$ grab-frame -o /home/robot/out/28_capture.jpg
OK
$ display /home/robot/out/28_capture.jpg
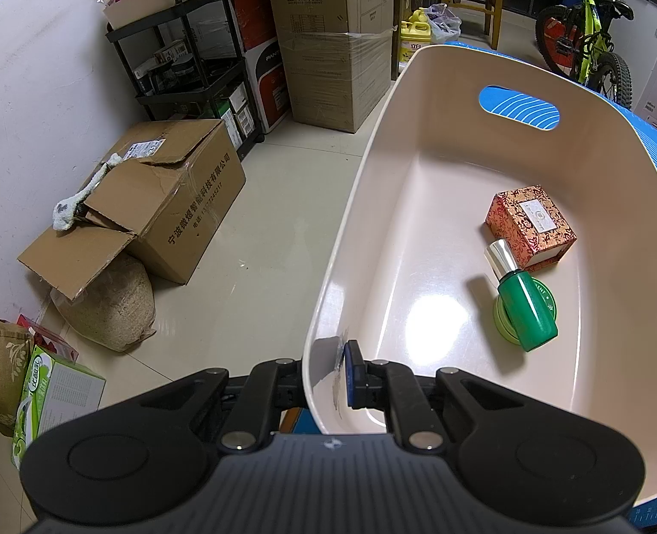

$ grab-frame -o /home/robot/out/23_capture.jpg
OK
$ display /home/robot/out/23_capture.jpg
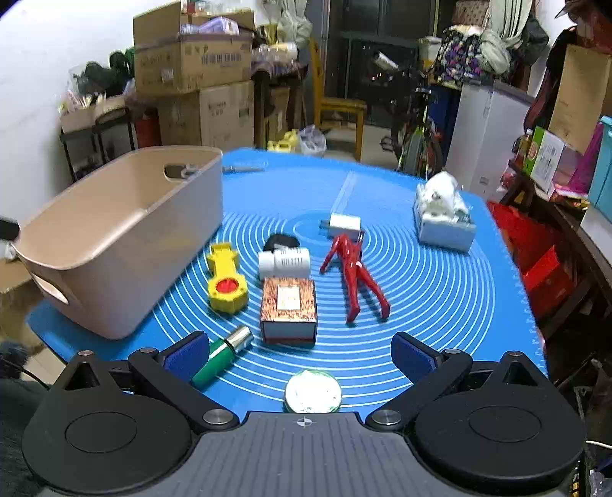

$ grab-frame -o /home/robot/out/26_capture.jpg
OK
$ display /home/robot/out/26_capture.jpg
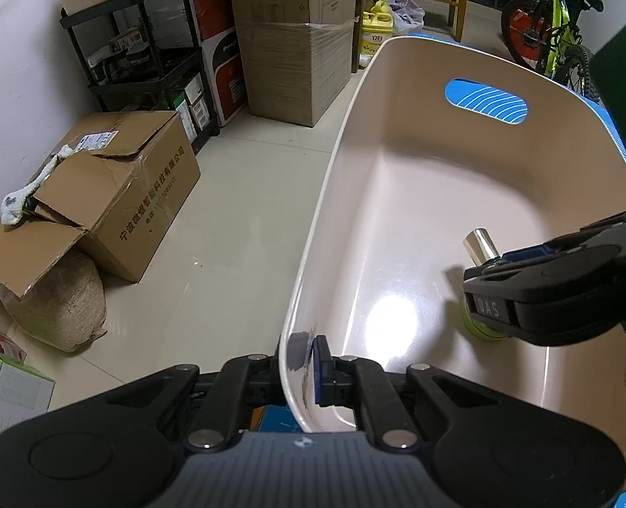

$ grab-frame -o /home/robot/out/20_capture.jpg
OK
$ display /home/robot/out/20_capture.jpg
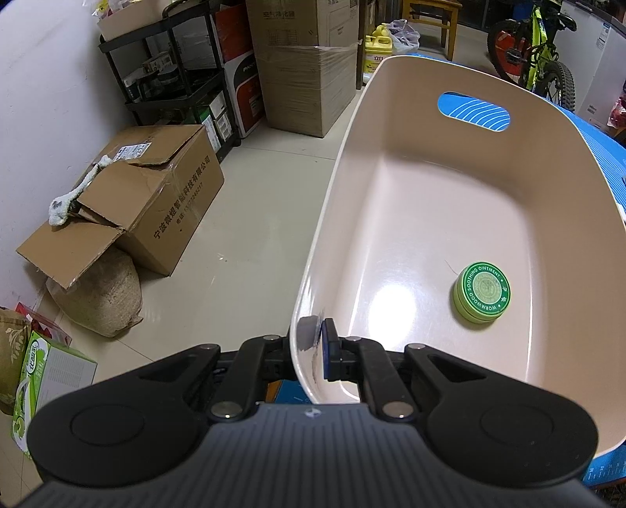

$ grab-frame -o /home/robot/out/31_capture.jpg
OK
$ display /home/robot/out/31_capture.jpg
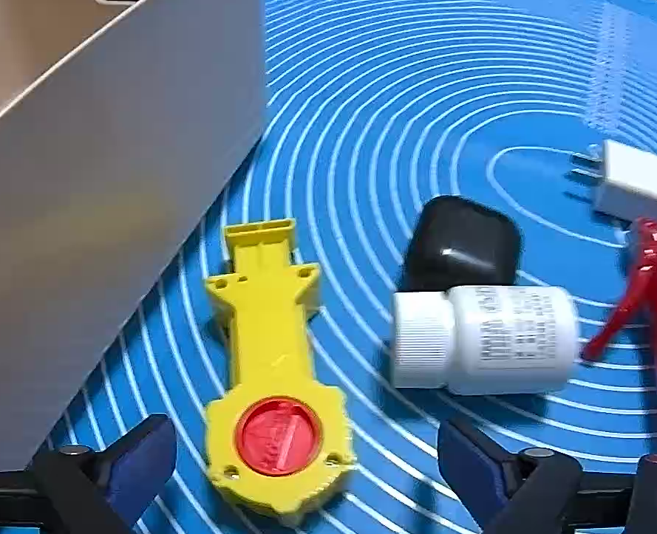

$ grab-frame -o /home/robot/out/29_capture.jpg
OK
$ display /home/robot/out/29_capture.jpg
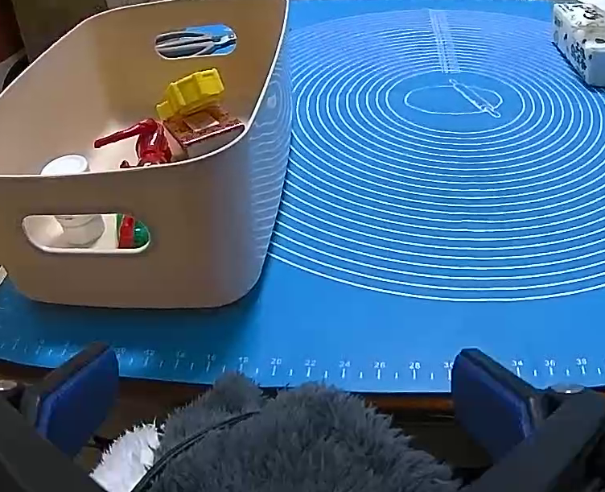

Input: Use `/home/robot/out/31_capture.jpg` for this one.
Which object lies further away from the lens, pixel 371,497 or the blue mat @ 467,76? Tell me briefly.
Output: The blue mat @ 467,76 is the more distant one.
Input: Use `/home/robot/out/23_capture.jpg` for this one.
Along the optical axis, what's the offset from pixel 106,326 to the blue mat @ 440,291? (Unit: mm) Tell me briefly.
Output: 115 mm.
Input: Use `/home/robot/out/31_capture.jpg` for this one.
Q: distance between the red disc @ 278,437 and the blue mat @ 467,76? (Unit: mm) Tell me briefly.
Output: About 255 mm.
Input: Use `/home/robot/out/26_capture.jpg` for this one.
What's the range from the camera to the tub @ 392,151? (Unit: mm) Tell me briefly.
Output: The camera is 307 mm from the tub @ 392,151.
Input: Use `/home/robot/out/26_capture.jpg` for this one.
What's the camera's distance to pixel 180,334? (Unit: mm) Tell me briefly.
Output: Around 696 mm.
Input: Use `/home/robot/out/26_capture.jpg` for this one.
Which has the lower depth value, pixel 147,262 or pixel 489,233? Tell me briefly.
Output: I'd say pixel 489,233.
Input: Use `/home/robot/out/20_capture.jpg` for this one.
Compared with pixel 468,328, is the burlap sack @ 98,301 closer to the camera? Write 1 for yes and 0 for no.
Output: 0
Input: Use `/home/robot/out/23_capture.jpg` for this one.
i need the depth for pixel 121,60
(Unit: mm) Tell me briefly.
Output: 813 mm.
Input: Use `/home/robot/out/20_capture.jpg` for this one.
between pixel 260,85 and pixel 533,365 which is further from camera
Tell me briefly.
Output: Pixel 260,85 lies farther out.
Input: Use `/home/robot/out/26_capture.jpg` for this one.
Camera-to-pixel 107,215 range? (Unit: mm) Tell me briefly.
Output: Estimated at 600 mm.
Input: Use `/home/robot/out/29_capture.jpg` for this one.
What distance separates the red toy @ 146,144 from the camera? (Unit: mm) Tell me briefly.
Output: It's roughly 466 mm from the lens.
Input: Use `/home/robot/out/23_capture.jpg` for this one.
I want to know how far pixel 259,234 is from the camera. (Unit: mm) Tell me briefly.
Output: Looks like 434 mm.
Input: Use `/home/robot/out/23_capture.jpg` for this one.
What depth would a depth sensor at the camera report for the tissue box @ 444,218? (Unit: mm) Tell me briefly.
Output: About 410 mm.
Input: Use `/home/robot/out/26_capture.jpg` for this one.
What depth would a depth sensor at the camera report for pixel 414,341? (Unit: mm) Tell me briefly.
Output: The depth is 216 mm.
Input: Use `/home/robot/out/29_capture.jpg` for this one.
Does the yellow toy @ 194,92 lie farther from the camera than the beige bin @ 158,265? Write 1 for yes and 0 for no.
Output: 1
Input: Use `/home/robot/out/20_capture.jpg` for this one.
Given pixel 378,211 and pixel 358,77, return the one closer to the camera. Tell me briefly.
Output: pixel 378,211
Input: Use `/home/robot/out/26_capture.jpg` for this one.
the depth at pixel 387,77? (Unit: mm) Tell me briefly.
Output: 240 mm or so.
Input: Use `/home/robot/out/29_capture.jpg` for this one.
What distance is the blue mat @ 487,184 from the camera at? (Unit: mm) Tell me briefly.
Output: The blue mat @ 487,184 sits about 461 mm away.
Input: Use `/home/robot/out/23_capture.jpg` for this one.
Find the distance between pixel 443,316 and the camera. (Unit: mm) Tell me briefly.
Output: Depth: 323 mm.
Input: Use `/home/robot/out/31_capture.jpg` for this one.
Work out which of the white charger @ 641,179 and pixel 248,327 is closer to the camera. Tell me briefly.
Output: Pixel 248,327, by the look of it.
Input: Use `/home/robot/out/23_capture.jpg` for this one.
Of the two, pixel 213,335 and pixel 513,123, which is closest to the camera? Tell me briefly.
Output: Pixel 213,335.
